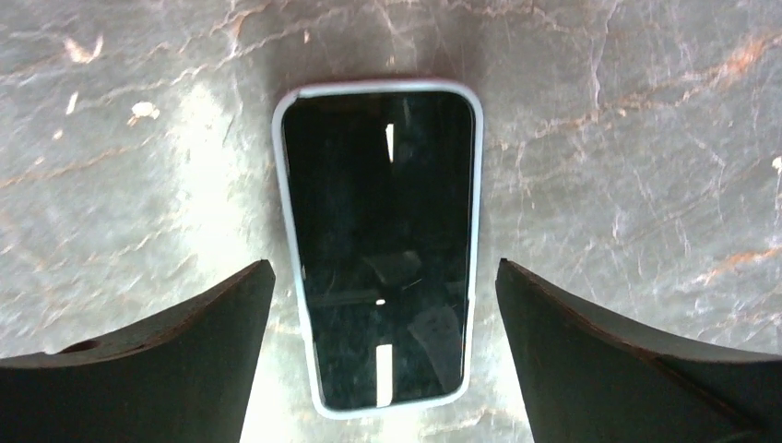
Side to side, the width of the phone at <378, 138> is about 7.5 cm.
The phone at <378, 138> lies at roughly 14.3 cm from the camera.
